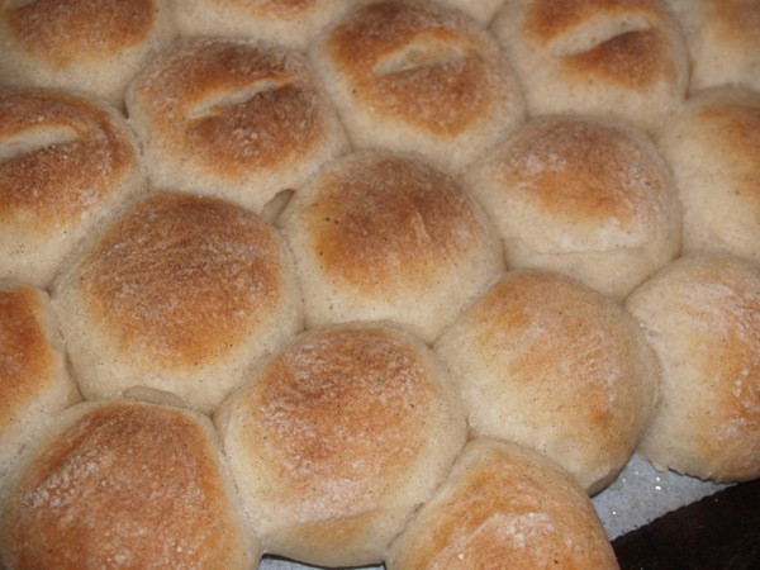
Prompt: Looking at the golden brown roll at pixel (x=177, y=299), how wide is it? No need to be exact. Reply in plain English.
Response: The width of the golden brown roll at pixel (x=177, y=299) is 3 in.

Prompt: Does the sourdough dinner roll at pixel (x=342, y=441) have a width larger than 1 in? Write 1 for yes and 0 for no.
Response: 1

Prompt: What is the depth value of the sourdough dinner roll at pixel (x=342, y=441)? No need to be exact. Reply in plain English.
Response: In camera coordinates, the sourdough dinner roll at pixel (x=342, y=441) has a depth of 13 in.

